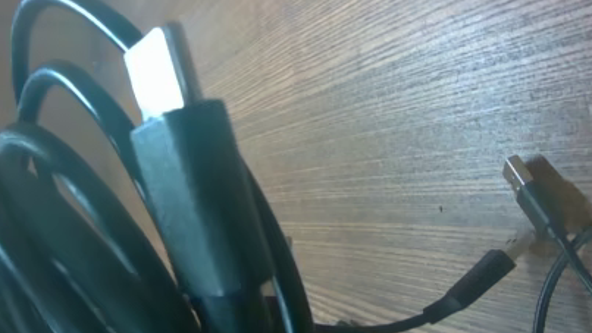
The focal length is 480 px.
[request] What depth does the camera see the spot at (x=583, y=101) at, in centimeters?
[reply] 16.2 cm
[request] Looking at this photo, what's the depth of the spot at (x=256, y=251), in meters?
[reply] 0.071 m
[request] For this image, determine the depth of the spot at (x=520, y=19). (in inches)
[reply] 7.0 in
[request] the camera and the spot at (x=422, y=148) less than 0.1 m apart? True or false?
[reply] false
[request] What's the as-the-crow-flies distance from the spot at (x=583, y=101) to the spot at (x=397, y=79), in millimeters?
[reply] 87 mm
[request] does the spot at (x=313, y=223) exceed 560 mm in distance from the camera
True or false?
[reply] false
